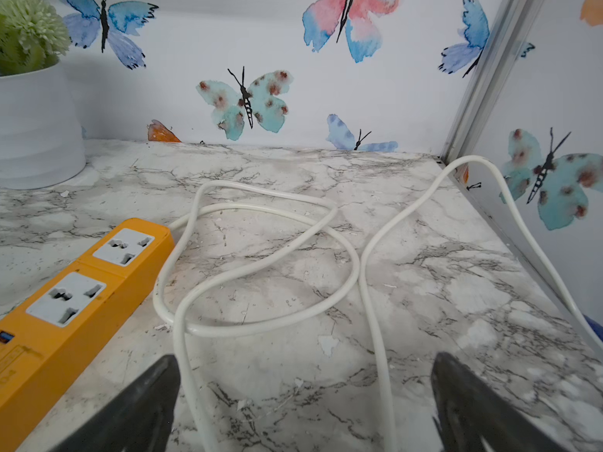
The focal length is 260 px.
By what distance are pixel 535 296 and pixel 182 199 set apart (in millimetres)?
378

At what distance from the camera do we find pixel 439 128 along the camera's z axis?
17.58 inches

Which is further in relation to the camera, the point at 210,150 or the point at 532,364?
the point at 210,150

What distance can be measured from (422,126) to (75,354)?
50.5 cm

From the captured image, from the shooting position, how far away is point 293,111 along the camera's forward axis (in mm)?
428

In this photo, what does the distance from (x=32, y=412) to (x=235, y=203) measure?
213mm

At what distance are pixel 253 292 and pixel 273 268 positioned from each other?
3.0 cm

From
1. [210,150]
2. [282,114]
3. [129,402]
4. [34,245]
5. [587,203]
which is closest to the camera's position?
[129,402]

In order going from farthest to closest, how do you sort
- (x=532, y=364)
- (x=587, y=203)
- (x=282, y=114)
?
(x=282, y=114) > (x=587, y=203) > (x=532, y=364)

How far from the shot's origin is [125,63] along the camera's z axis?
38.2 centimetres

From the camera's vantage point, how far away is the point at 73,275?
0.609 ft

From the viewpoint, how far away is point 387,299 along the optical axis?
228 millimetres

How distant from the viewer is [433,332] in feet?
0.683

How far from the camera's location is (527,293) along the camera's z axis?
245 millimetres

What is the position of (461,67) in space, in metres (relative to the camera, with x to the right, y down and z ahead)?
(0.241, -0.224, 0.392)

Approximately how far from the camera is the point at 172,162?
373 millimetres

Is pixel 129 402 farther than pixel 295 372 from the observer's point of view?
No

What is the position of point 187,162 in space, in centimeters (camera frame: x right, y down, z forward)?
(-16.7, -8.6, 37.3)

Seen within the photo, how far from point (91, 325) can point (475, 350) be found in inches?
10.77

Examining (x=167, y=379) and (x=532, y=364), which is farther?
(x=532, y=364)

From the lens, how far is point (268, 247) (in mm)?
264

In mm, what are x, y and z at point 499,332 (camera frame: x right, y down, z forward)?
(161, 81, 214)

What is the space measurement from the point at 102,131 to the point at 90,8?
6.49 inches
